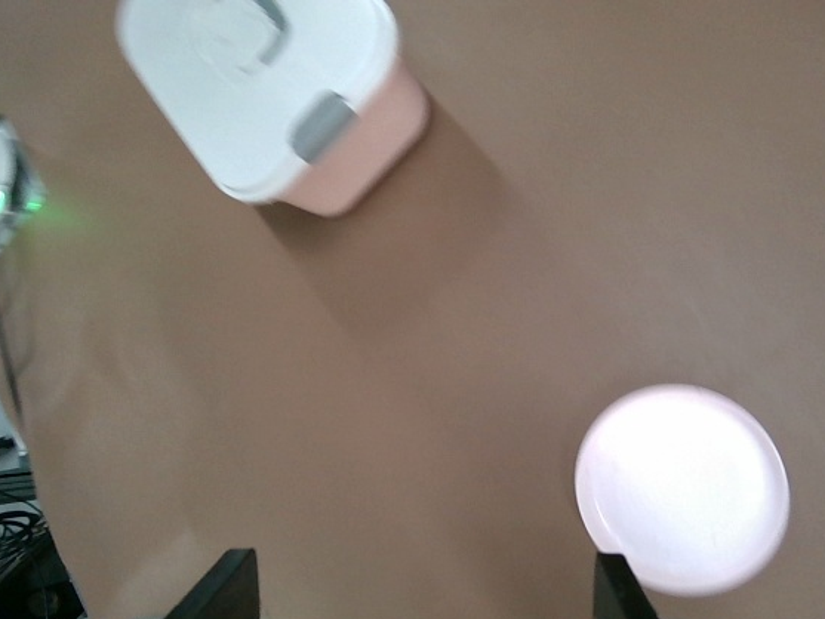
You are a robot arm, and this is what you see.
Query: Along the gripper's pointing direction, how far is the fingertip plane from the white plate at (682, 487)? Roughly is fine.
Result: 0.36 m
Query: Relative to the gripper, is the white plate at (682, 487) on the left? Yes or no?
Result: no
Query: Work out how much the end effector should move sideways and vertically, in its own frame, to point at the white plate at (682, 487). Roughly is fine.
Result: right by 0.21 m, down by 0.11 m
